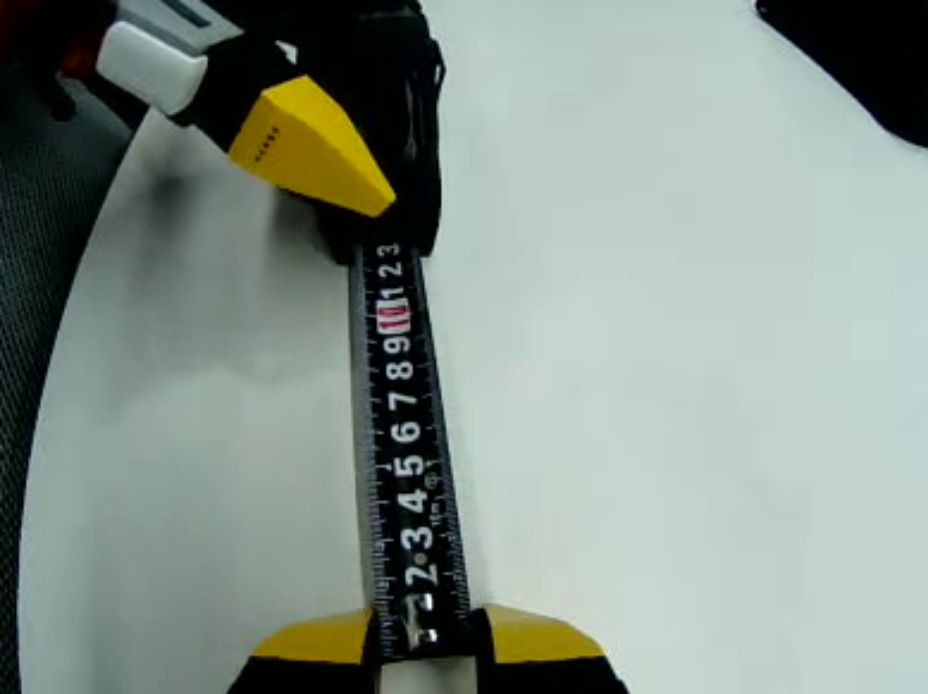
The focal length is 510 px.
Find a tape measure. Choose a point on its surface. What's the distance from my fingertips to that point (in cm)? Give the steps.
Where the fingertips would meet: pixel (427, 604), depth ≈ 12.5 cm
Tape measure: pixel (418, 573), depth ≈ 11.9 cm
Forward = object depth − fingertip depth = 11.9 − 12.5 = -0.6 cm
Right of the fingertips ≈ -0.3 cm
Down from the fingertips ≈ -1.2 cm
Total distance = √(forward² + right² + down²) = √((-0.6)² + (-0.3)² + (-1.2)²) = 1.4 cm
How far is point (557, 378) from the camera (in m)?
0.158
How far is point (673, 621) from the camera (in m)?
0.118
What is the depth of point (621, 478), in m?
0.141
